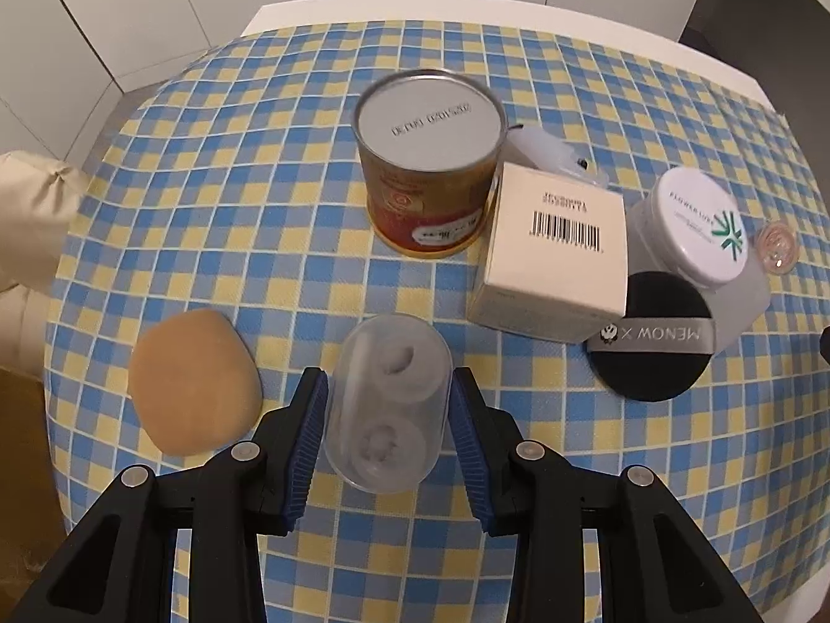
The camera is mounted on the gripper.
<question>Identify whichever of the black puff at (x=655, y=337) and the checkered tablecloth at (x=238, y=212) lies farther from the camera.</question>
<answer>The checkered tablecloth, by depth.</answer>
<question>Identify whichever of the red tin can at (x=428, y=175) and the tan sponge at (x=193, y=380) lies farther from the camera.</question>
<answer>The tan sponge, by depth.</answer>
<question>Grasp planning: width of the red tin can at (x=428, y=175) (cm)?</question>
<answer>It's about 5 cm across.</answer>
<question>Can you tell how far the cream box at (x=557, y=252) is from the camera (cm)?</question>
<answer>Roughly 12 cm.</answer>
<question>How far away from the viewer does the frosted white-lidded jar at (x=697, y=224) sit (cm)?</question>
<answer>12 cm, roughly.</answer>
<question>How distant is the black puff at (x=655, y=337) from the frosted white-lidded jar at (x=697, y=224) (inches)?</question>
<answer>2 in</answer>
